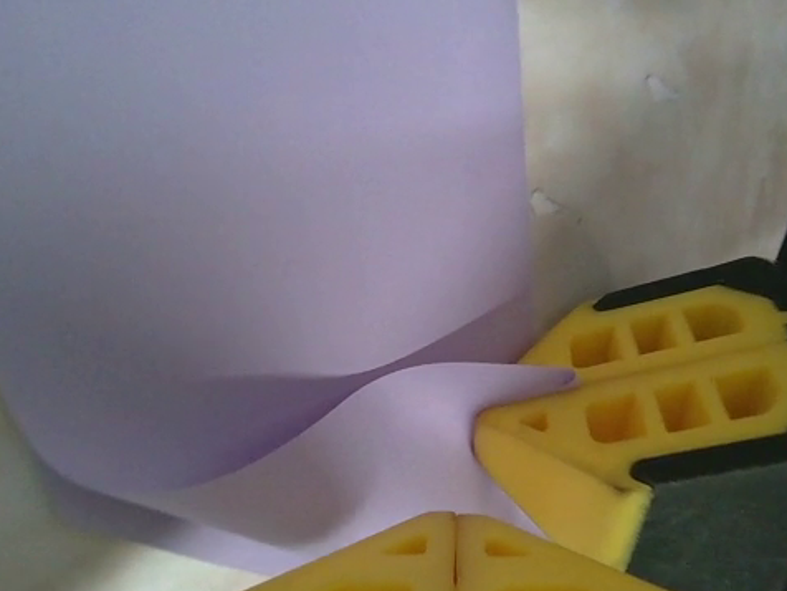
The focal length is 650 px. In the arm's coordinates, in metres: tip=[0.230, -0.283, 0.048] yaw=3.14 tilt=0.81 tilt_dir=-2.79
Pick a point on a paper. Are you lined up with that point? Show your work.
Paper: pixel (232, 192)
Spot straight below the gripper: (330, 476)
Gap right in the picture ≈ -0.015 m
Gap up in the picture ≈ 0.050 m
Picture right, in the arm's axes = (cos(yaw), sin(yaw)) = (cos(3.14), sin(3.14)) = (-1.000, 0.002)
Picture up, in the arm's axes = (-sin(yaw), cos(yaw)) = (-0.002, -1.000)
Move = gap right * picture right + gap up * picture up = -0.015 * (-1.000, 0.002) + 0.050 * (-0.002, -1.000) = (0.015, -0.050) m
Target = tip + move = (0.230, -0.283) + (0.015, -0.050) = (0.245, -0.333) m
Length of the move = sqrt(0.015^2 + (-0.050)^2) = 0.052 m
Lined up (within 0.02 m)? 0.052 >= 0.02, so no
